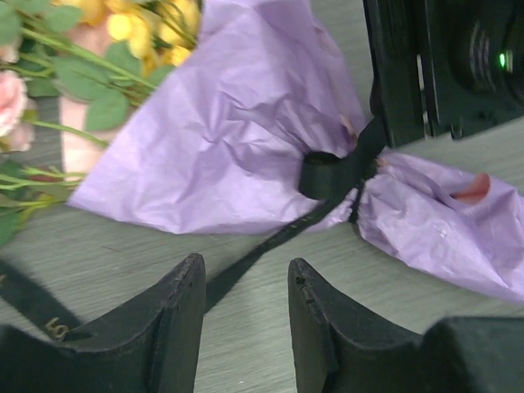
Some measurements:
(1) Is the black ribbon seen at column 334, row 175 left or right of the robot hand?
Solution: Right for the black ribbon seen at column 334, row 175.
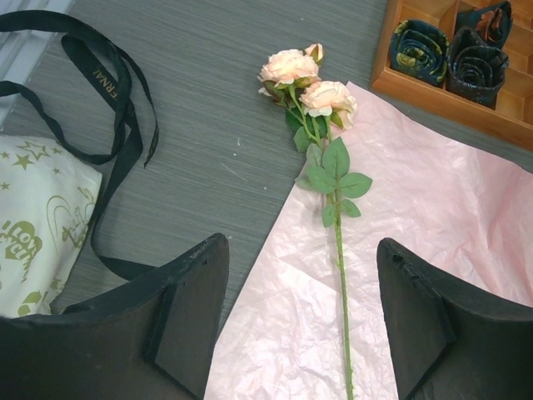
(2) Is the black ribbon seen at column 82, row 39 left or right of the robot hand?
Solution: Left for the black ribbon seen at column 82, row 39.
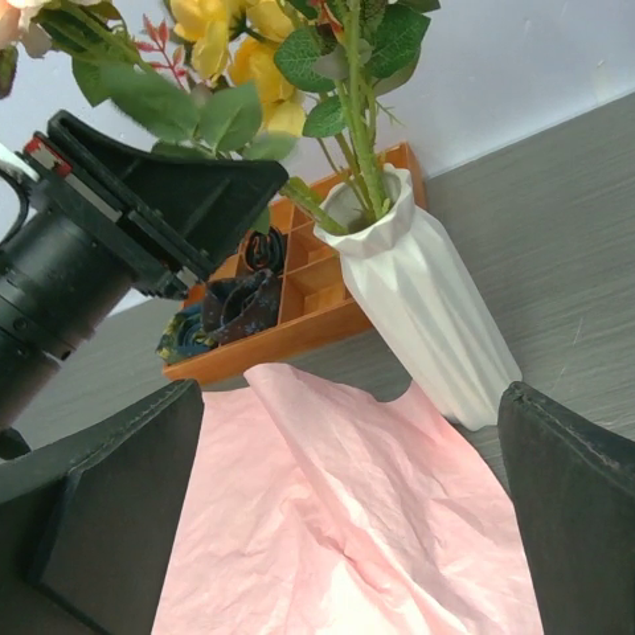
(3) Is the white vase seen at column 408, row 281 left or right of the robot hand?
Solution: Right for the white vase seen at column 408, row 281.
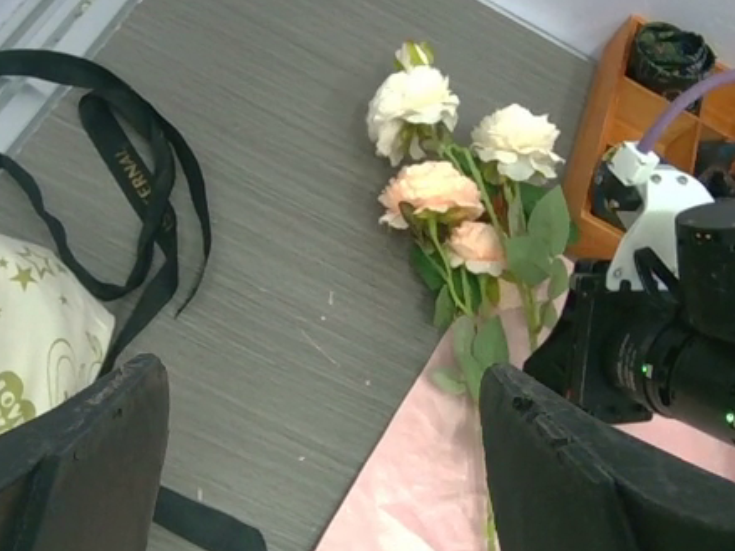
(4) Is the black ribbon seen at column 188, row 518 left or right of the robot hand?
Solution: Left for the black ribbon seen at column 188, row 518.
